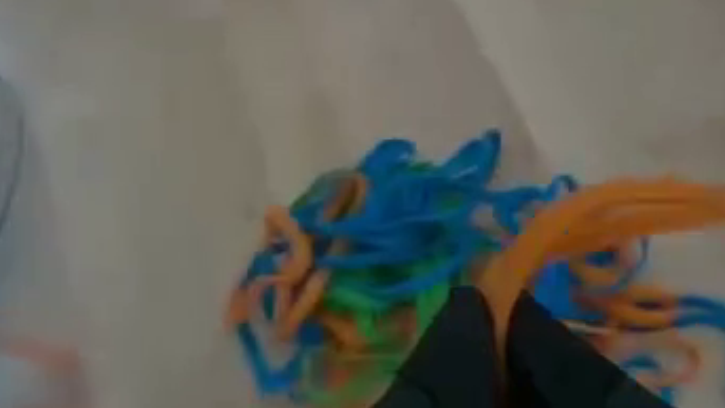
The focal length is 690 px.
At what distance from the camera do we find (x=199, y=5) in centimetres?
44.9

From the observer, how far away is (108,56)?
44.8cm

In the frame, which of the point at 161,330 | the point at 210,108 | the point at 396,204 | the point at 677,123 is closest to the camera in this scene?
the point at 396,204

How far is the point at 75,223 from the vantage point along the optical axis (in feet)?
1.26

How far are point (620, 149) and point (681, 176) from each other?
0.101 ft

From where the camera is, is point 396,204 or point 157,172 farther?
point 157,172

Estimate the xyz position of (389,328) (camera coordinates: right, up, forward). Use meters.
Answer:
(0.012, -0.051, 0.280)

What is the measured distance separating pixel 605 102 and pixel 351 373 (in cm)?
17.7

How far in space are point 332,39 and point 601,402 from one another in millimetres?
356

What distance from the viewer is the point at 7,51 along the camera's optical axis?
480mm

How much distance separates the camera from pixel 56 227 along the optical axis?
1.272 ft

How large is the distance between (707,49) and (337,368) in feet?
0.77

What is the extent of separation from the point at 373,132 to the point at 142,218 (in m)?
0.13

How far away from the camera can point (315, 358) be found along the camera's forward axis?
292 mm

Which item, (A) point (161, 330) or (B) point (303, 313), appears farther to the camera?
(A) point (161, 330)

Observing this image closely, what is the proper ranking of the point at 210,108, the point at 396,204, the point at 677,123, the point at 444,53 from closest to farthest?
the point at 396,204
the point at 677,123
the point at 444,53
the point at 210,108

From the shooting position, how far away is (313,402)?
0.29 m

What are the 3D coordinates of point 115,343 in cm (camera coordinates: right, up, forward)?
(-11.6, -6.6, 33.9)

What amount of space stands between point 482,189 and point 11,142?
0.944 feet

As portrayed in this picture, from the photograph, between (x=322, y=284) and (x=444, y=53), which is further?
(x=444, y=53)

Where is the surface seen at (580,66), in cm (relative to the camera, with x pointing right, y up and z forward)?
(11.2, 7.0, 34.0)

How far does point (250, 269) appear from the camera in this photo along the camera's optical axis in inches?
12.64

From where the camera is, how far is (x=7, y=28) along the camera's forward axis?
49.4cm
